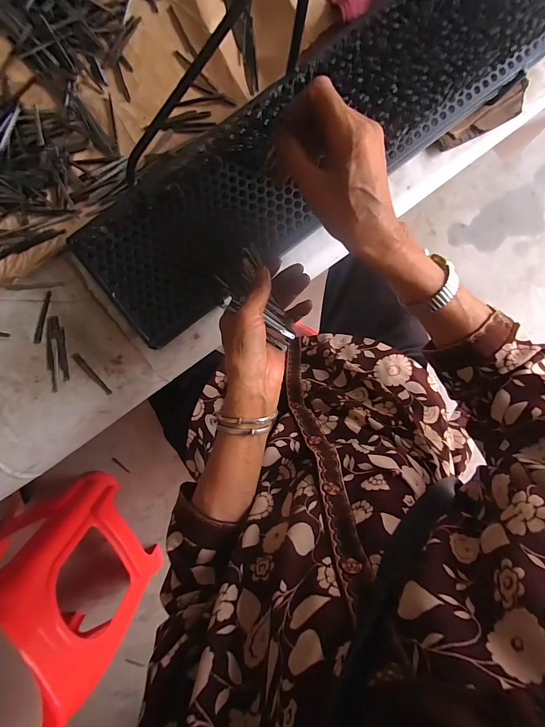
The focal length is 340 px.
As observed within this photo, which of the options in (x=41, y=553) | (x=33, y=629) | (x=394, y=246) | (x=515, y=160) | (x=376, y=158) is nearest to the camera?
(x=376, y=158)

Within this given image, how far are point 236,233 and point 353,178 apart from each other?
159 mm

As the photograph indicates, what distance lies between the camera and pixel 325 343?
1.722ft

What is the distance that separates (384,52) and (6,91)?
16.80 inches

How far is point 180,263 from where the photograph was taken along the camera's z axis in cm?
37.1

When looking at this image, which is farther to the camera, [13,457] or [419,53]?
[13,457]

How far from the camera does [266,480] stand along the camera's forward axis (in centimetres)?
38.4

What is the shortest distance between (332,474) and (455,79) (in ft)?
1.42

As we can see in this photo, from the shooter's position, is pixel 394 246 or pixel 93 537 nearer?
pixel 394 246

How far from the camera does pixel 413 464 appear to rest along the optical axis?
339 mm

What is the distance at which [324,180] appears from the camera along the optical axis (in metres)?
0.26

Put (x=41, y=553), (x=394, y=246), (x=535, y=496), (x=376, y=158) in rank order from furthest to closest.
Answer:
1. (x=41, y=553)
2. (x=394, y=246)
3. (x=376, y=158)
4. (x=535, y=496)

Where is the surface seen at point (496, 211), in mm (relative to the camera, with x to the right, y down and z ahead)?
(755, -512, 1129)

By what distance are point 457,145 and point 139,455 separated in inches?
42.79

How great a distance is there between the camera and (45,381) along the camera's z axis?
43.6 centimetres

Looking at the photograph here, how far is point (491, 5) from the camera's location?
349 mm

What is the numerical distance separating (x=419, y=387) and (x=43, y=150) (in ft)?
1.85

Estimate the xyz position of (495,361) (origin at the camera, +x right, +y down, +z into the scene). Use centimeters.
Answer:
(22.1, -0.2, 33.2)

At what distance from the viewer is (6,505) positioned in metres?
0.96

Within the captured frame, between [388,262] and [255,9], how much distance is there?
38.0 cm

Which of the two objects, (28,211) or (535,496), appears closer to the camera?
(535,496)

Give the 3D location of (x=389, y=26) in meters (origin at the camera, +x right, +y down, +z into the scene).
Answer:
(0.120, -0.347, 0.345)

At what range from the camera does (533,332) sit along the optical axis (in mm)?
1218
